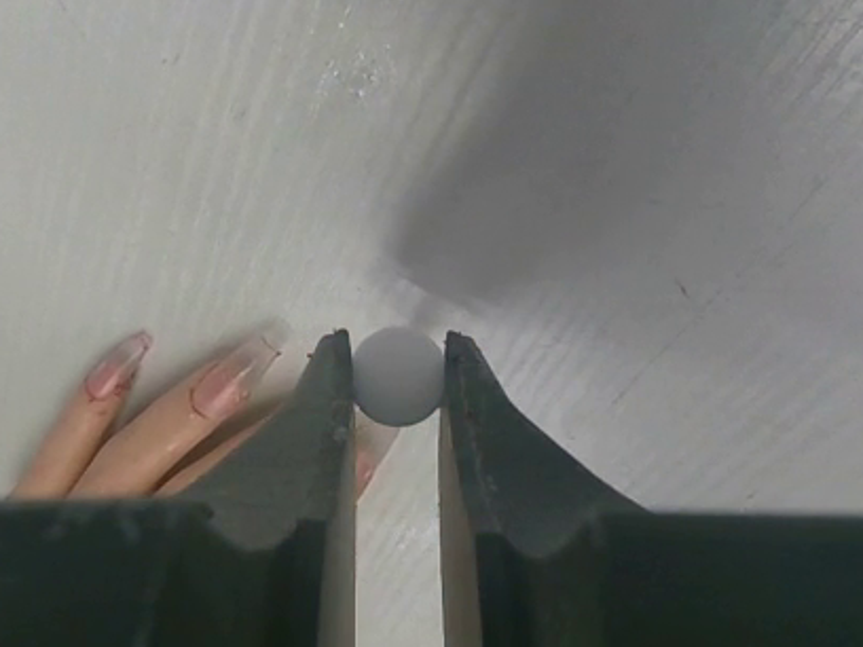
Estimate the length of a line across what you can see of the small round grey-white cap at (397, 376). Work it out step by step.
Actual size ≈ 1.7 cm
Edges: (397, 326), (397, 428)
Apparent size = 428 - 326 = 102 px
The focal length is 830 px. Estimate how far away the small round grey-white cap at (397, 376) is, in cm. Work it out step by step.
Distance = focal length × actual size / apparent size = 830 × 1.7 / 102 = 13.8 cm
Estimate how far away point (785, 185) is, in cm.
12.7
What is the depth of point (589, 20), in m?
0.124
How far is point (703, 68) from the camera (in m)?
0.122
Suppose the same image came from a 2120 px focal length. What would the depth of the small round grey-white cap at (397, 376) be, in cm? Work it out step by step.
Distance = focal length × actual size / apparent size = 2120 × 1.7 / 102 = 35.3 cm
